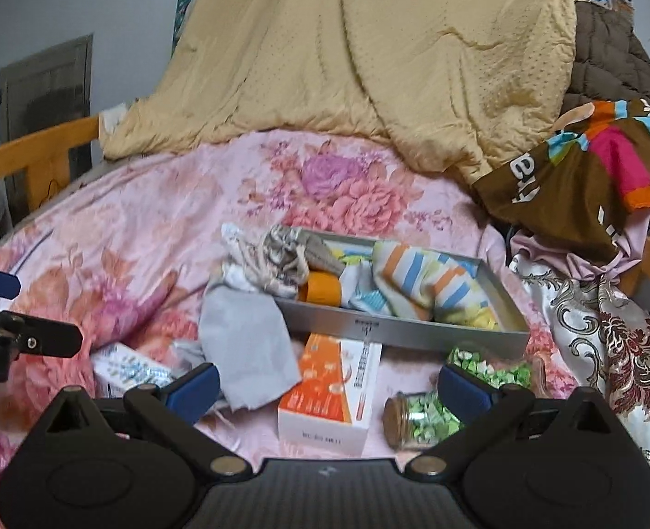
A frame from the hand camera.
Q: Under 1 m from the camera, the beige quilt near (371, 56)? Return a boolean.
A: true
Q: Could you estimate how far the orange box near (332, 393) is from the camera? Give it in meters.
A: 0.286
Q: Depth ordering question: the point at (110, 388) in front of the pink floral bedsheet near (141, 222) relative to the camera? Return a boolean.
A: true
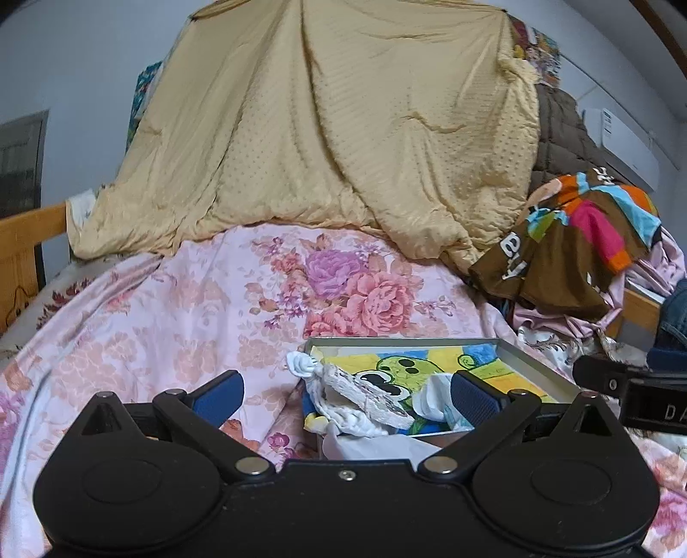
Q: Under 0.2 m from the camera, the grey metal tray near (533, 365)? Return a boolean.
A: false
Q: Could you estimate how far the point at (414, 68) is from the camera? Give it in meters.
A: 0.903
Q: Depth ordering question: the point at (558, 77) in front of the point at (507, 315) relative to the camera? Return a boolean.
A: false
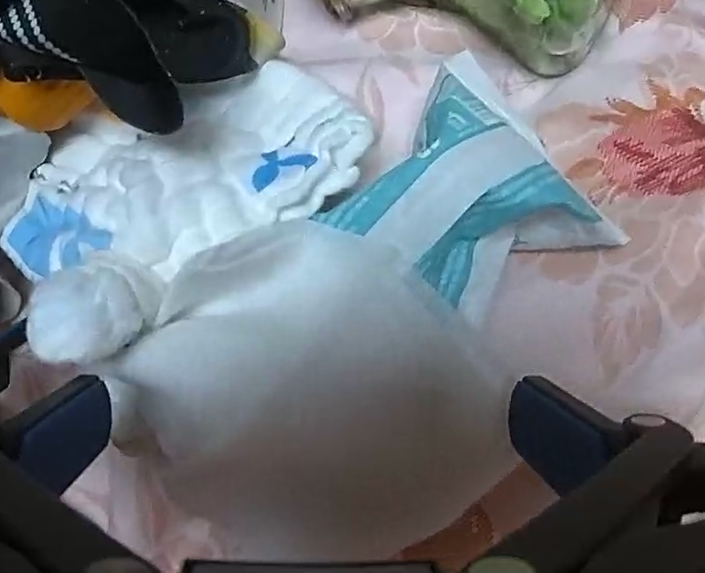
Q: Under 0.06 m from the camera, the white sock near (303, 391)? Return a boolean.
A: false
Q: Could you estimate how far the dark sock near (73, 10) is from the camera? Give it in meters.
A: 0.147
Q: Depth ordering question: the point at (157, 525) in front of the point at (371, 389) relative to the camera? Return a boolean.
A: false
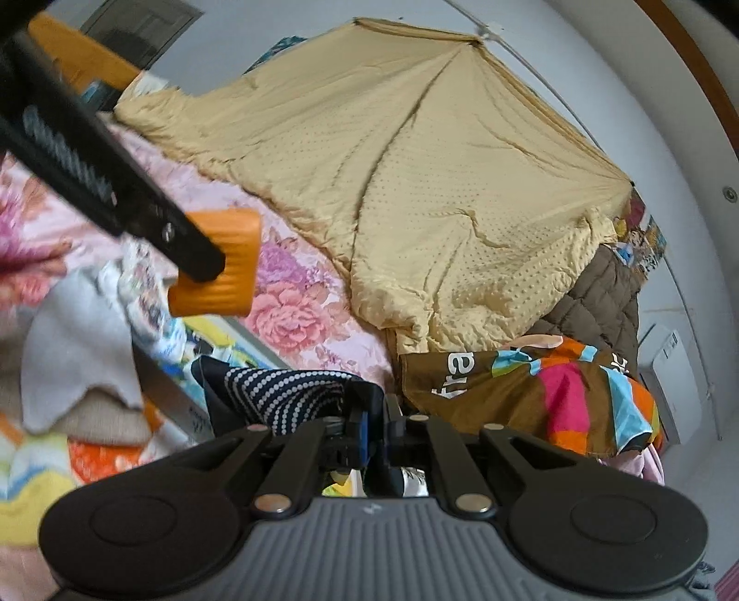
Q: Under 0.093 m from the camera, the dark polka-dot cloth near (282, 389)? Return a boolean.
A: false
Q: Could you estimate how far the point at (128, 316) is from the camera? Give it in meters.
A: 0.234
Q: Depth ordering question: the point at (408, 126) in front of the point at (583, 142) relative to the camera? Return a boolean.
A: true
